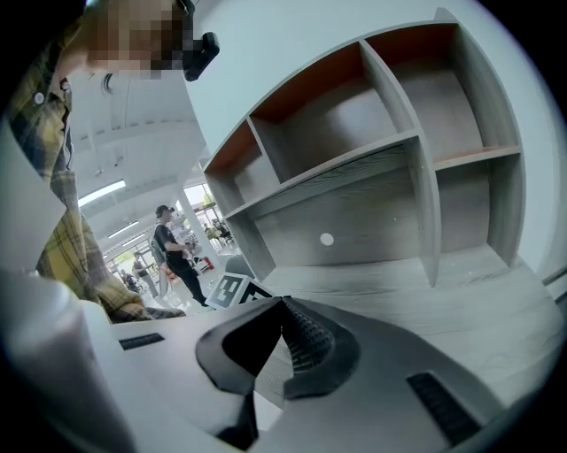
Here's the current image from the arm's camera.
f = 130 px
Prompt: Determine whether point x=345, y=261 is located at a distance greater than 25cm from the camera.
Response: yes

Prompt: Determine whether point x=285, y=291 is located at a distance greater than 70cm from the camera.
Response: no

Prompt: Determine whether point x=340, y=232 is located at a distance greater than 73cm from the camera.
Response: no

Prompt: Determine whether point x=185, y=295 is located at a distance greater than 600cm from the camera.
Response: no

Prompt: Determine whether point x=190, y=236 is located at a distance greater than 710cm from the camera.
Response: no

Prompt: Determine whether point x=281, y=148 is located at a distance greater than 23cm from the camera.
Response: yes

